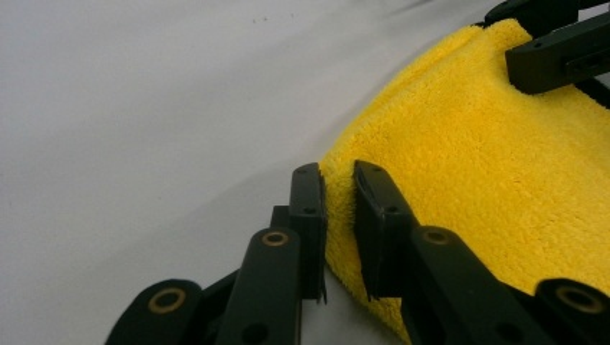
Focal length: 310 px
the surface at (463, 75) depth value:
0.127m.
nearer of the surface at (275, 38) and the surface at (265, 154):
The surface at (265, 154).
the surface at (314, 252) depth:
0.075m.
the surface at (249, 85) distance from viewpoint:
0.139m.
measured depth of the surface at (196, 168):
0.116m.
